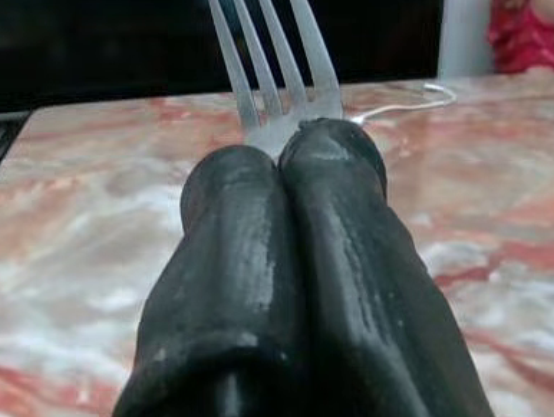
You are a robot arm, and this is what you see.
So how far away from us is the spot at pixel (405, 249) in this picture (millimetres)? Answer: The spot at pixel (405, 249) sits about 75 mm away.
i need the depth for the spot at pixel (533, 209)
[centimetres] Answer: Around 49.7 cm.
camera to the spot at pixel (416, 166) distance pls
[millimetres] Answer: About 619 mm from the camera.
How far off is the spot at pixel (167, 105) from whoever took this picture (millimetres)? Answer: Around 955 mm.
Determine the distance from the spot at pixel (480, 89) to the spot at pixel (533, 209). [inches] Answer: Approximately 23.1 in.
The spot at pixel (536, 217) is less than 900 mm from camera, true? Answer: Yes.
